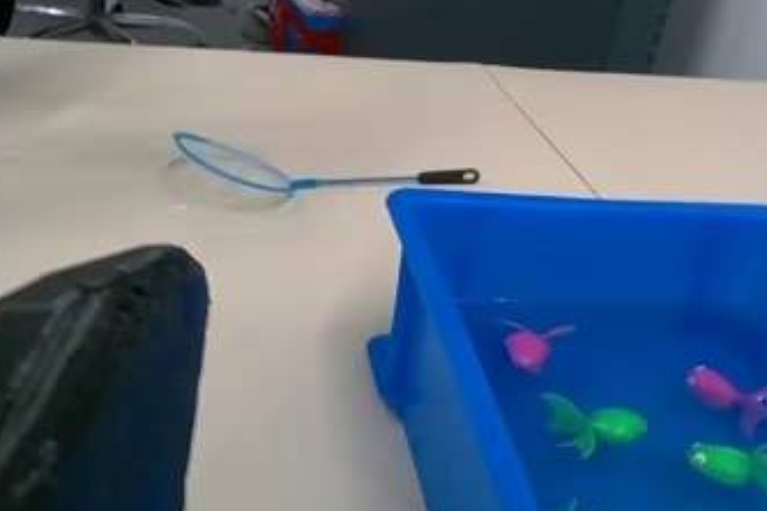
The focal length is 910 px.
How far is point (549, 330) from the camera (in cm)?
40.1
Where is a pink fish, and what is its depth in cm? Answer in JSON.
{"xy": [717, 390], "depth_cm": 38.3}
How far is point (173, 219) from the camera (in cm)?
46.2
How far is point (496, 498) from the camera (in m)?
0.238
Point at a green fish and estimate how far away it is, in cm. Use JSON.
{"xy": [613, 424], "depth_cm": 35.5}
